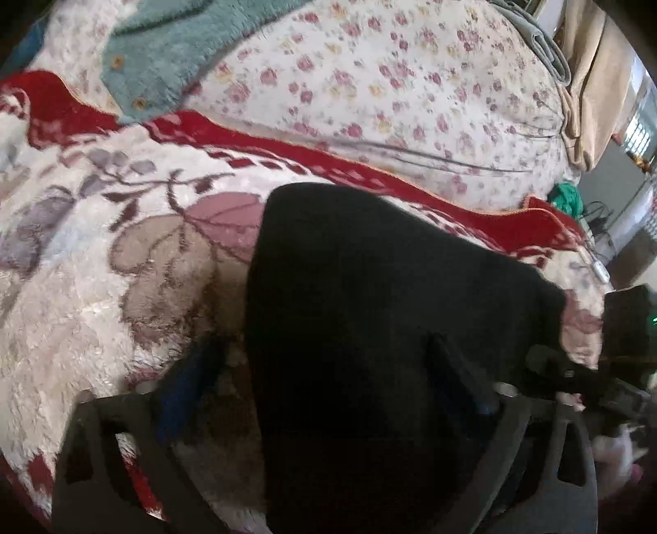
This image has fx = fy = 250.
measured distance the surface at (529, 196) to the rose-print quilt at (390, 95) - 16 inches
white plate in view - no
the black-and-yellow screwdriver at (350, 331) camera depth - no black-and-yellow screwdriver visible
